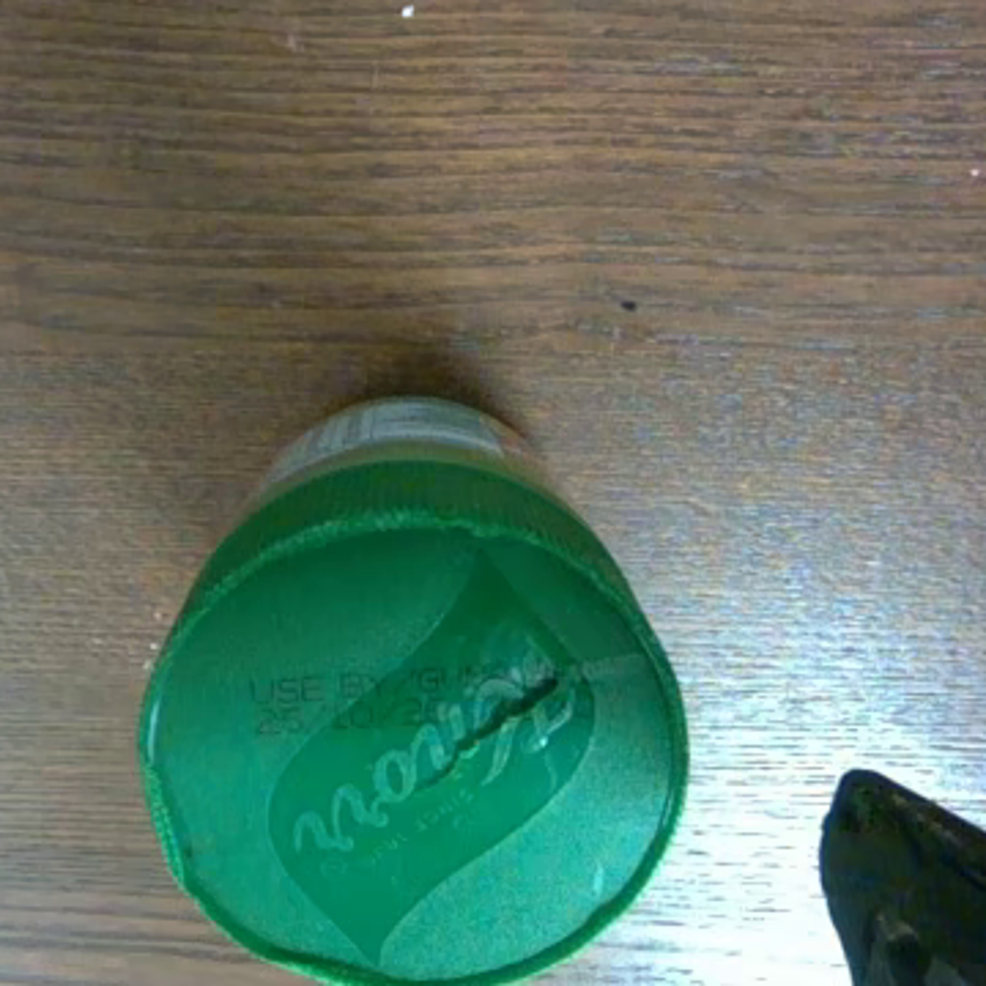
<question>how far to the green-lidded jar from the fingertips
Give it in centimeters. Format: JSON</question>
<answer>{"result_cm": 1.4}</answer>
